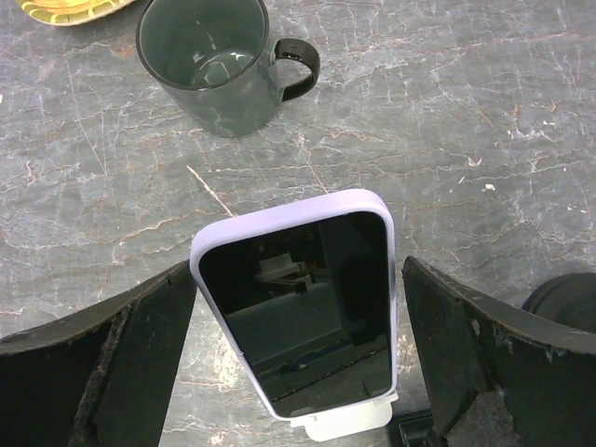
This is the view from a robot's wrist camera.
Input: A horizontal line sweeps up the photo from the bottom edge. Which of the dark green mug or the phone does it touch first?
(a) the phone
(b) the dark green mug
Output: (a)
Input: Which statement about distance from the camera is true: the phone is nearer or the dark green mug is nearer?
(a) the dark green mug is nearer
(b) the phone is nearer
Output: (b)
